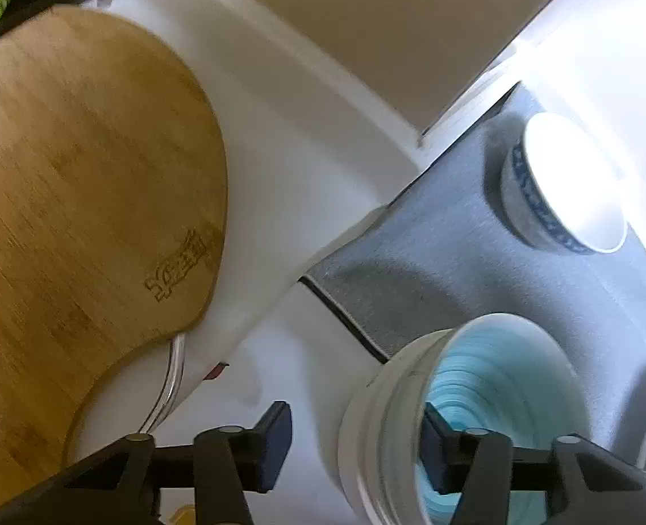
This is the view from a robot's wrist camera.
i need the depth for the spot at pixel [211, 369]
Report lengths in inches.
Roughly 7.7 in.
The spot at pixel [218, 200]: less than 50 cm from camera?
Yes.
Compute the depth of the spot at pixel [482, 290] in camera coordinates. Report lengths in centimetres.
About 26.7 cm from the camera.
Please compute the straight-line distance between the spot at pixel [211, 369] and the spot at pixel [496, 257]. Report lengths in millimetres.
Approximately 206 mm.
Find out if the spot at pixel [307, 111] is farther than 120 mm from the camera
Yes.
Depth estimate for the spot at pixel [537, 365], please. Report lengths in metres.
About 0.164 m from the camera.
